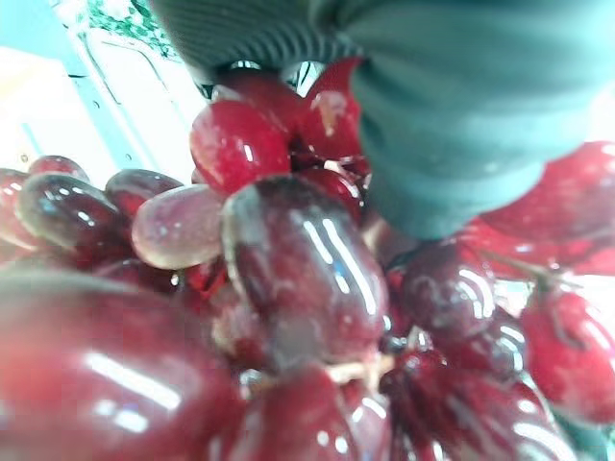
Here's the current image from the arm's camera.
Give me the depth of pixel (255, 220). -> 2.4 inches
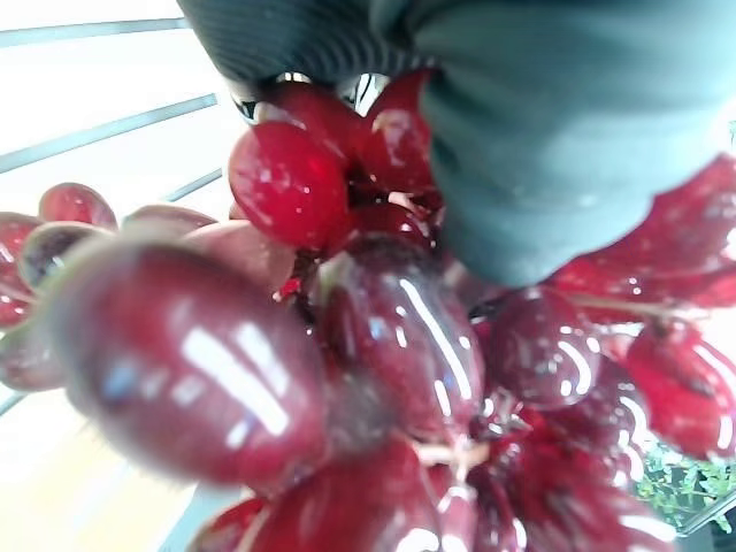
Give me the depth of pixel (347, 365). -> 2.6 inches
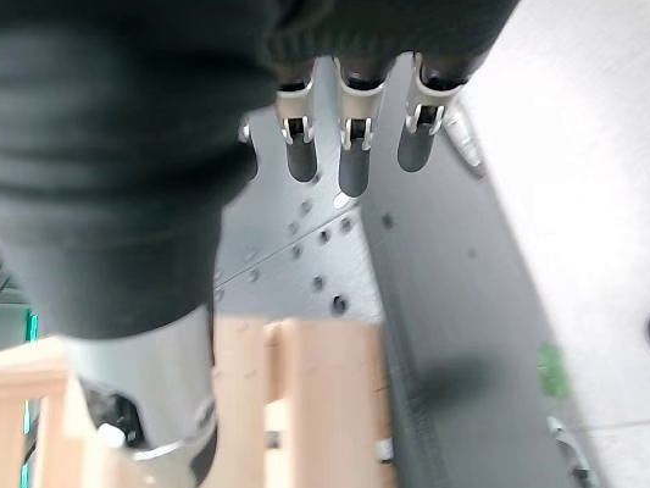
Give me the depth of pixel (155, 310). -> 2.3 inches
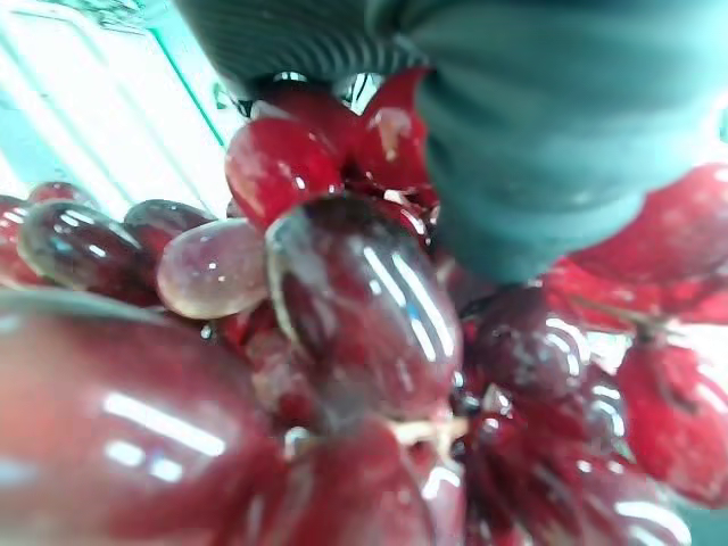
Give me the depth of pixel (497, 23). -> 1.6 inches
